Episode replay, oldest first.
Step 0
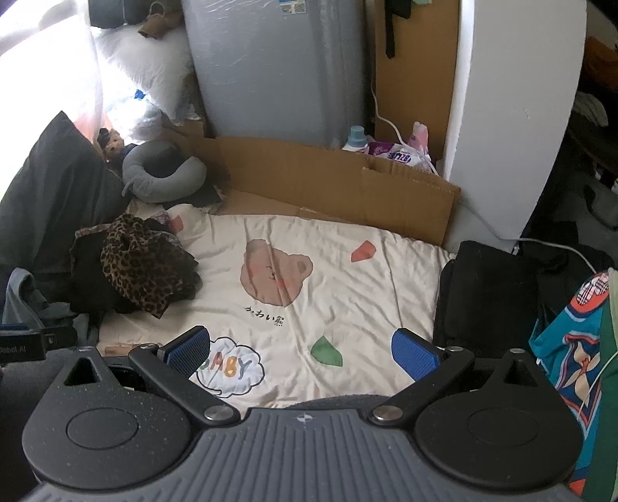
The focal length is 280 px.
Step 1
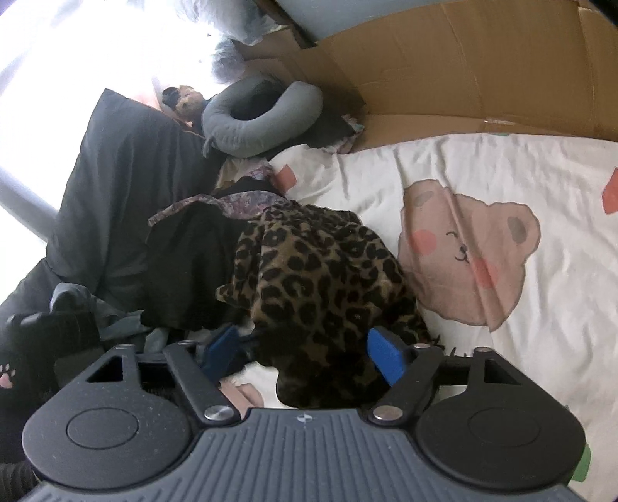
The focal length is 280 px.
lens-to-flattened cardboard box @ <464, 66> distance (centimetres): 32.1
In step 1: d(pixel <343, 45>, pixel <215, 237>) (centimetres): 45.1
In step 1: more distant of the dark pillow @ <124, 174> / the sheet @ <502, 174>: dark pillow
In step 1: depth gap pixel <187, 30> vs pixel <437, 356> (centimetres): 45.7
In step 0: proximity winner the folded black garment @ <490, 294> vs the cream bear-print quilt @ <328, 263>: folded black garment
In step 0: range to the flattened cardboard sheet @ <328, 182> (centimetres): 76.9
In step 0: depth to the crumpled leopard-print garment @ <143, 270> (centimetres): 58.5
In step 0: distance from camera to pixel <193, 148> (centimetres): 90.2
